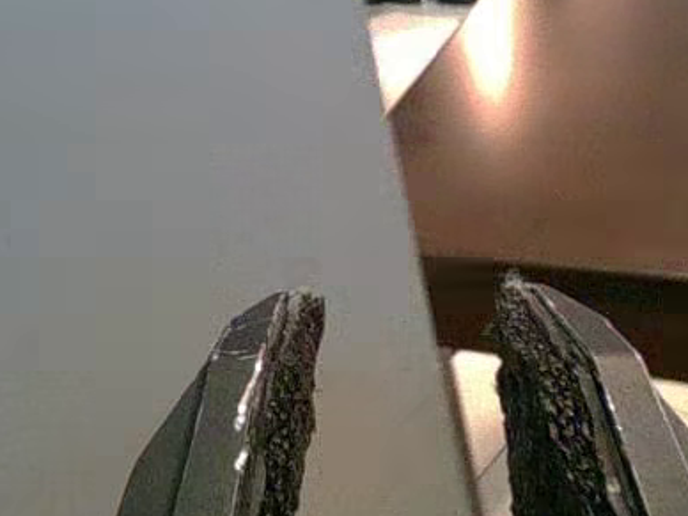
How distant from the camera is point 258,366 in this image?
0.287 ft

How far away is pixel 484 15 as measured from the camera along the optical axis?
0.59m

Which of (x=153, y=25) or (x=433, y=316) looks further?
(x=433, y=316)

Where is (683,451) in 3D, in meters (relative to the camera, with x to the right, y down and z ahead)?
(0.035, 0.020, 0.075)

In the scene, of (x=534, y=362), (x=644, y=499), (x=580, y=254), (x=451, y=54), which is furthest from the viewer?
(x=451, y=54)

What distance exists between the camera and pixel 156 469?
77 mm

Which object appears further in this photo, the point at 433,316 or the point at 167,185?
the point at 433,316

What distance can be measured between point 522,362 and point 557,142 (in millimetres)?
305

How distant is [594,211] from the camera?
0.32m

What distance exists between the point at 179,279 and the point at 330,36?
0.10m

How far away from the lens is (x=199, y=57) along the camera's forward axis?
0.729 feet

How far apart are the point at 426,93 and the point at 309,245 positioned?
0.23 metres

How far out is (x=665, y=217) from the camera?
1.017 ft

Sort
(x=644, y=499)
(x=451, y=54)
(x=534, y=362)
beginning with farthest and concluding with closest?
(x=451, y=54) > (x=534, y=362) > (x=644, y=499)

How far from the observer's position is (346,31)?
0.26 metres

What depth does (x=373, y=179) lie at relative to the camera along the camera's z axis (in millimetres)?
298

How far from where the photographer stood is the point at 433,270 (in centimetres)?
32.8

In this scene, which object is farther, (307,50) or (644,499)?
(307,50)

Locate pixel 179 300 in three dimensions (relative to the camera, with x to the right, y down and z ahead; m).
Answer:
(-0.055, 0.014, 0.244)

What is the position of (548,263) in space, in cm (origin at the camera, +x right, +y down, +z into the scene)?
(8.5, 0.2, 30.2)

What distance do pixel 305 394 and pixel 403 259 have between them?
0.23 m

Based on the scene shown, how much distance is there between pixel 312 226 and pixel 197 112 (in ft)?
0.23

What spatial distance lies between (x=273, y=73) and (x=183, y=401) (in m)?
0.18
